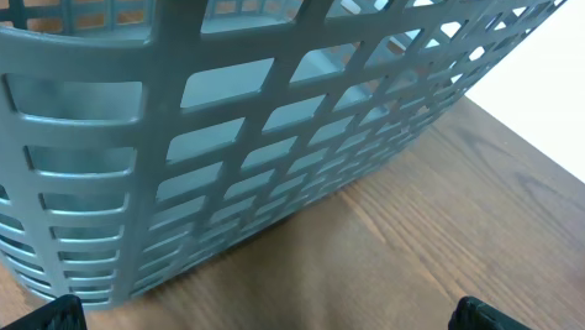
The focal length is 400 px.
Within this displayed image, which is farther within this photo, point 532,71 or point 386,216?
point 532,71

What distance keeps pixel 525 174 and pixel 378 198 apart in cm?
25.4

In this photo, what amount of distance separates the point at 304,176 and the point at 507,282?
0.290m

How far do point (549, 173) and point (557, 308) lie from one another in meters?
0.226

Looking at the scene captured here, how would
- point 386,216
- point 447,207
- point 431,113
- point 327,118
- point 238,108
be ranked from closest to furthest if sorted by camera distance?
1. point 238,108
2. point 327,118
3. point 431,113
4. point 386,216
5. point 447,207

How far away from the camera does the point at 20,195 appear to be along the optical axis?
10.6 centimetres

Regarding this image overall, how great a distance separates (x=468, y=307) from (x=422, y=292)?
0.283 m

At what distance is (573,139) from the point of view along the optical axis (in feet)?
1.893

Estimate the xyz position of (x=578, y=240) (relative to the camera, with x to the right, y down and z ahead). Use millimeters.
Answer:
(333, 89, 487)

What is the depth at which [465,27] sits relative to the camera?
0.174m

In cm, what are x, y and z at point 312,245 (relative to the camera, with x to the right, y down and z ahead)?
(1.6, 6.8, 33.7)

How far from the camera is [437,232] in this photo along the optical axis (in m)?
0.405

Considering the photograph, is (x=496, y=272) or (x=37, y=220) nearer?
(x=37, y=220)

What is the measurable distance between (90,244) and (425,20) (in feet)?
0.462

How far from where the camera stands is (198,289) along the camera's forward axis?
0.276 metres

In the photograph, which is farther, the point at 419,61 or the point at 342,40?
the point at 419,61

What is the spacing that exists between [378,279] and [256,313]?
0.115 meters

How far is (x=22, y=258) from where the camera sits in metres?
0.155

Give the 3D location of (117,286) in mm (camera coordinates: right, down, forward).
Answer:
(-85, 59, 188)

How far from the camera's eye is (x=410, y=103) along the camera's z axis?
22.4cm

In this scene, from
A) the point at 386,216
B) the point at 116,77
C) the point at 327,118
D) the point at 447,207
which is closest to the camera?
the point at 116,77

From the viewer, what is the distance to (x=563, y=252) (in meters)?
0.461

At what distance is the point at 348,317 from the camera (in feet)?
1.011
